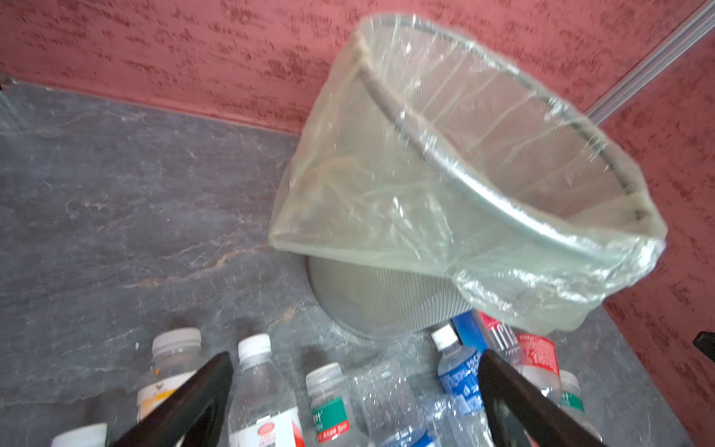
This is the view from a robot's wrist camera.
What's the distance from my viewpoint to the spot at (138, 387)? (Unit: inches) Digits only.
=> 9.6
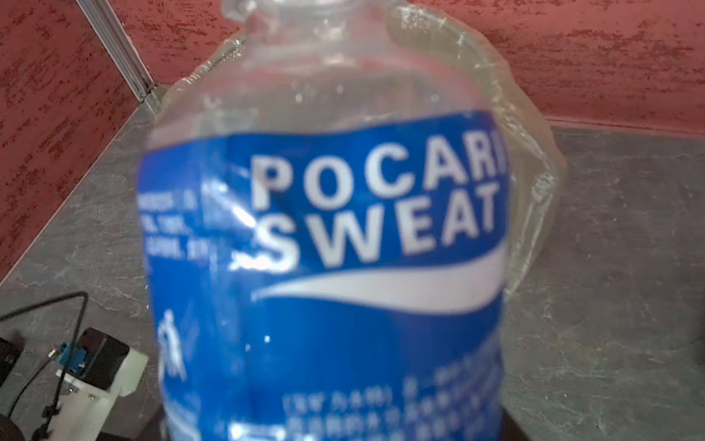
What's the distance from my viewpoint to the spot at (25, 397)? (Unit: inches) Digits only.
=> 20.5
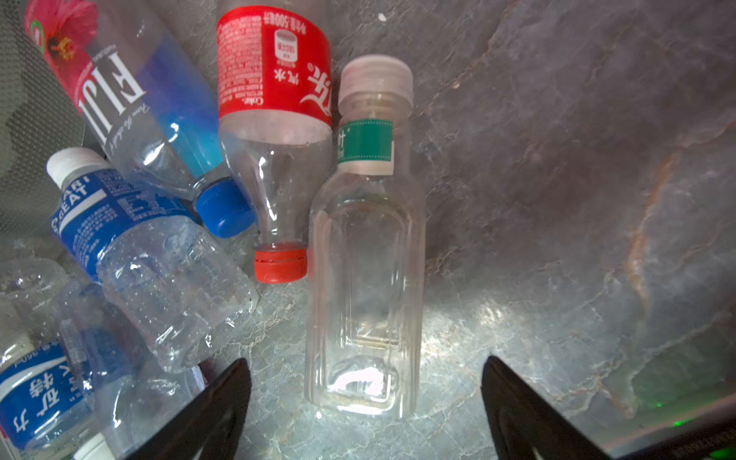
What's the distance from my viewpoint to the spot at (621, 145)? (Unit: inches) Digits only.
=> 5.6
